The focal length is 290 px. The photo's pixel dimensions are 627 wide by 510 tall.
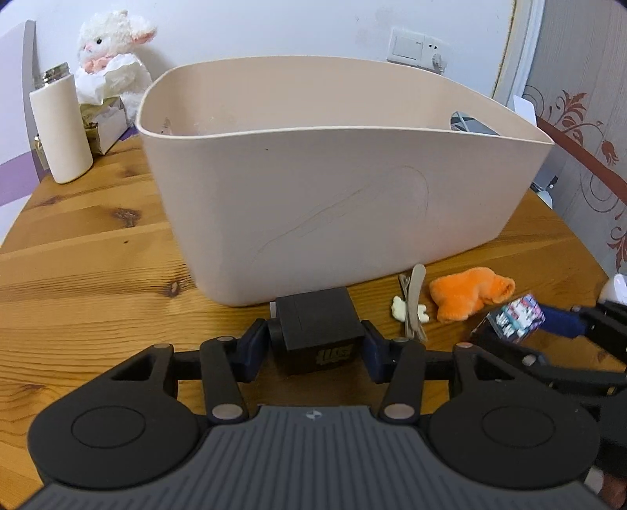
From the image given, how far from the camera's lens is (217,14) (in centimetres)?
38.8

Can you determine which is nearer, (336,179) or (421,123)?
(336,179)

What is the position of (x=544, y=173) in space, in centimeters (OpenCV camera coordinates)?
(56.1, -20.2, 53.6)

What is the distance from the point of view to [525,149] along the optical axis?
0.141 m

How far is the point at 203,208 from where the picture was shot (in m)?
0.108

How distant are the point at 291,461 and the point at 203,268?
114mm

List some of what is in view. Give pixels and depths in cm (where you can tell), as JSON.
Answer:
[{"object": "small carton", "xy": [106, 122], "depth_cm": 30.4}, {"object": "small black box", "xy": [317, 329], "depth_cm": 12.9}, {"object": "cream bottle", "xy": [60, 129]}, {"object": "wooden table", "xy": [78, 250], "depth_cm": 19.5}, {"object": "large beige bin", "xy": [333, 188], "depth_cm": 11.6}, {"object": "white plush lamb", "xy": [114, 51], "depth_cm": 29.7}]

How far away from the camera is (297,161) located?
0.101 m

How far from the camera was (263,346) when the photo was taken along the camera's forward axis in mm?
132

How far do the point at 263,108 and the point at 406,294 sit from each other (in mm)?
217

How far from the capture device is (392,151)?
0.110 m

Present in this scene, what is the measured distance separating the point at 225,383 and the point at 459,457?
61mm

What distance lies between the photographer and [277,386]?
5.74 inches

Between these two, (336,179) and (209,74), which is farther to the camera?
(209,74)

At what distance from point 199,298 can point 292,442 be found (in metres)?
0.149

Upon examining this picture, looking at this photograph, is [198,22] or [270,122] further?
[198,22]

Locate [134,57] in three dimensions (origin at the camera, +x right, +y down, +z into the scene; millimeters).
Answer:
(-298, -325, 327)

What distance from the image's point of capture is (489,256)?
23.6 centimetres
